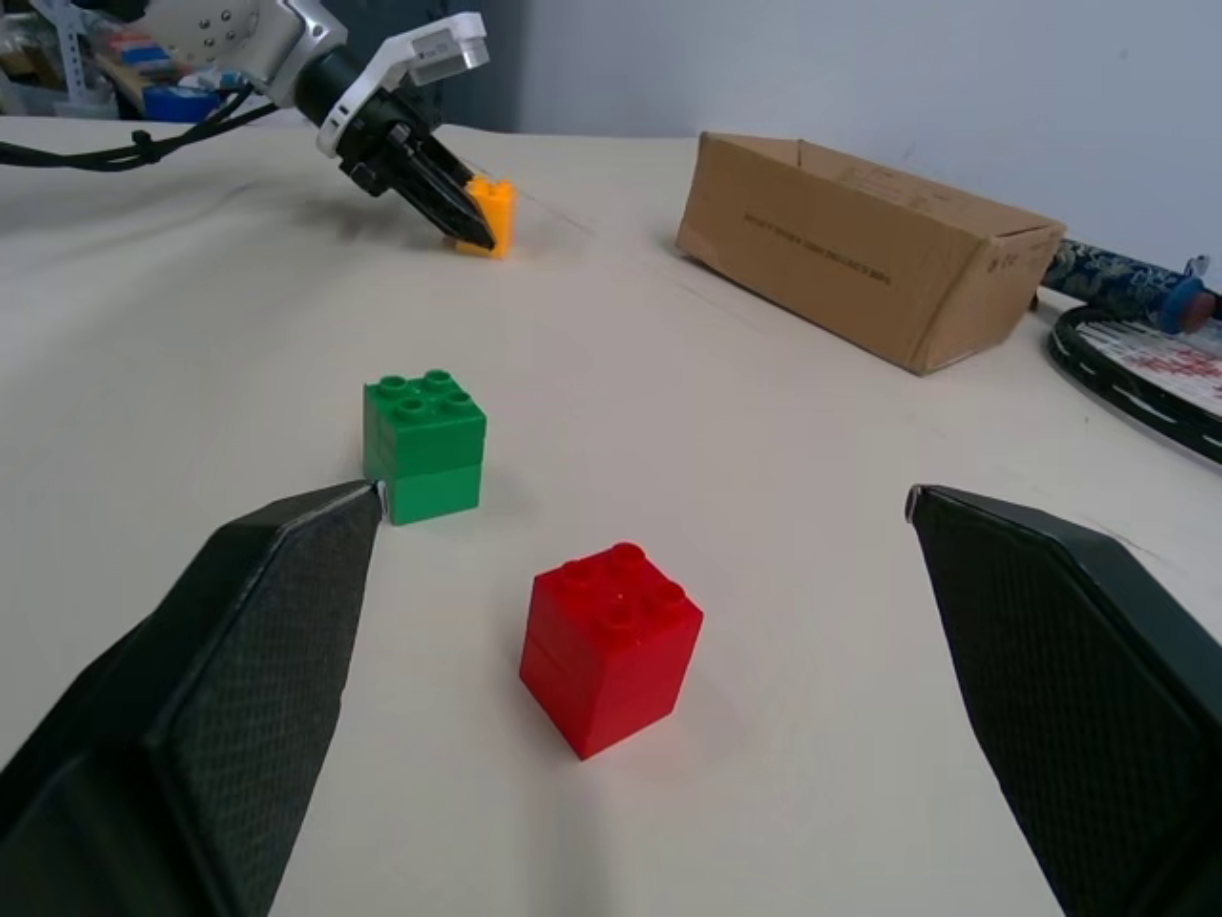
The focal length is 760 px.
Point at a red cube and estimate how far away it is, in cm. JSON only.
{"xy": [613, 629], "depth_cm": 16.9}
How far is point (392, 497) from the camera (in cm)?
24.0
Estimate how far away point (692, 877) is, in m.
0.159
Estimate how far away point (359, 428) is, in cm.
28.3
